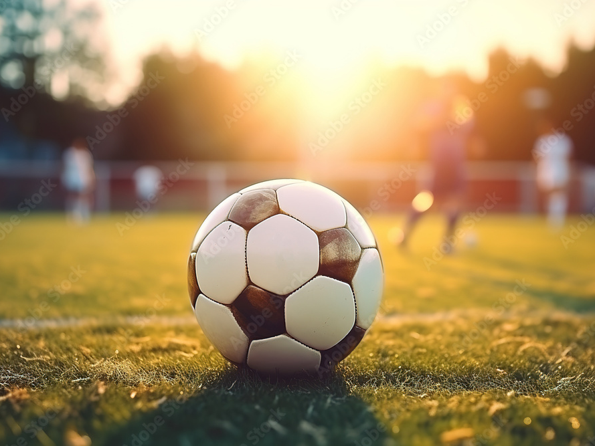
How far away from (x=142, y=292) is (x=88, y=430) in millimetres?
3345

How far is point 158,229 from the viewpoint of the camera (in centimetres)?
1456

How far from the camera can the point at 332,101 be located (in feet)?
97.1

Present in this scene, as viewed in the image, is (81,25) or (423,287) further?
(81,25)

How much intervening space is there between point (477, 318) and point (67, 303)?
335 cm

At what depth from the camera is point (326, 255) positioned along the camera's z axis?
247 centimetres

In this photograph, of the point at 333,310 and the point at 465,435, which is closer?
the point at 465,435

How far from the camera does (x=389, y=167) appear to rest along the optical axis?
28.9m

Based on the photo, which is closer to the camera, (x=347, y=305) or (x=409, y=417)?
(x=409, y=417)

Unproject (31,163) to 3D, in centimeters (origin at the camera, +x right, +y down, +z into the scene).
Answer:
(-1644, -368, 3377)

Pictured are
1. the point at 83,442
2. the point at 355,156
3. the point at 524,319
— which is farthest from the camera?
the point at 355,156

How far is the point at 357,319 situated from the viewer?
256cm

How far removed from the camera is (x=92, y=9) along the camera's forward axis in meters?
37.5

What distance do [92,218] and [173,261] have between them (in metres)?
13.8

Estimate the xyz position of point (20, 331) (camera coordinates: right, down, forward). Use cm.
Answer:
(-184, 72, 364)

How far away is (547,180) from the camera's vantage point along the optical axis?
46.0 ft

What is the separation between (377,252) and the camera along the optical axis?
2736mm

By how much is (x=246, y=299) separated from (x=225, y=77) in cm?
3268

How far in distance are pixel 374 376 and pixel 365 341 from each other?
2.34ft

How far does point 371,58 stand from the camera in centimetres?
3372

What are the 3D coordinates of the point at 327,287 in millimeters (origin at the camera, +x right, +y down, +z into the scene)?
(135, 287, 2439)

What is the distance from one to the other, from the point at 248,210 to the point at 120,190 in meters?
23.7

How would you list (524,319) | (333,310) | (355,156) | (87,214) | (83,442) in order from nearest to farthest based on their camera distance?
(83,442) → (333,310) → (524,319) → (87,214) → (355,156)
